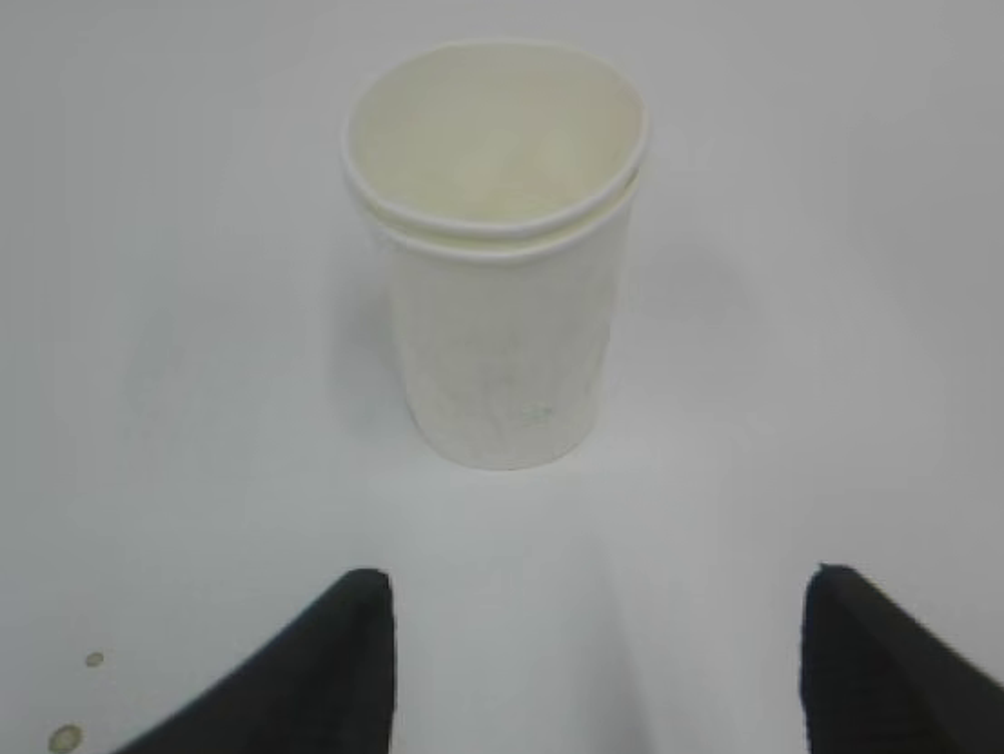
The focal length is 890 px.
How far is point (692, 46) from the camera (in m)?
0.416
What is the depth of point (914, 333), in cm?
28.2
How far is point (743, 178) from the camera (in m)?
0.339
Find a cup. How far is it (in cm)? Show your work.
Pixel: (494, 155)
Edge pixels: (437, 451), (513, 40)
Apparent span = √((513 − 437)² + (451 − 40)²) = 418 px
Actual span ≈ 10.5 cm
Distance from the camera = focal length × actual span ÷ apparent span = 890 × 10.5 ÷ 418 = 22.4 cm
